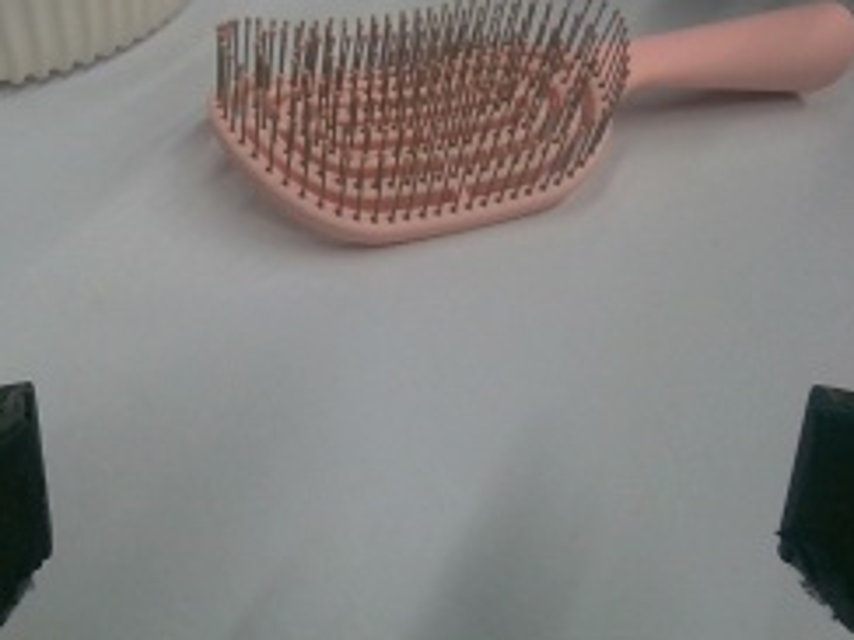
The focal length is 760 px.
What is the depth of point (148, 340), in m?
0.18
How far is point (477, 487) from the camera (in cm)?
16.3
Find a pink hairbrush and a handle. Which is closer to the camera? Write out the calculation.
Pink hairbrush: pixel (411, 124), depth ≈ 21.9 cm
Handle: pixel (782, 50), depth ≈ 24.7 cm
Comparison: 21.9 < 24.7
Closer to the camera: pink hairbrush
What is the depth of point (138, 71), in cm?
24.0
